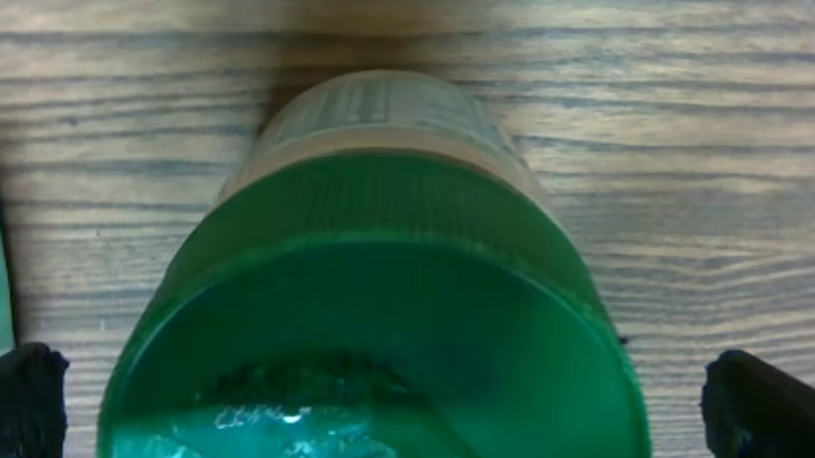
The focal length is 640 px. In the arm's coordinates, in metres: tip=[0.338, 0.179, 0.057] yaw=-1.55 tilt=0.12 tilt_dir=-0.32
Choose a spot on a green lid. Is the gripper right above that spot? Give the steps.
Green lid: at (374, 358)
Where the gripper would land: (390, 209)
Error right in the image ≈ -0.004 m
Error up in the image ≈ 0.021 m (measured in the arm's xy plane; from this camera angle, the point appears below the landing spot)
Image right, in the arm's axes = (cos(yaw), sin(yaw)) = (cos(-1.55), sin(-1.55)) = (0.021, -1.000)
Image up, in the arm's axes = (-sin(yaw), cos(yaw)) = (1.000, 0.021)
Move = error right * image right + error up * image up = -0.004 * (0.021, -1.000) + 0.021 * (1.000, 0.021) = (0.021, 0.004) m
Target = tip + move = (0.338, 0.179) + (0.021, 0.004) = (0.359, 0.183) m
Length of the move = sqrt(0.021^2 + 0.004^2) = 0.021 m
Lined up (within 0.02 m)? 0.021 >= 0.02, so no
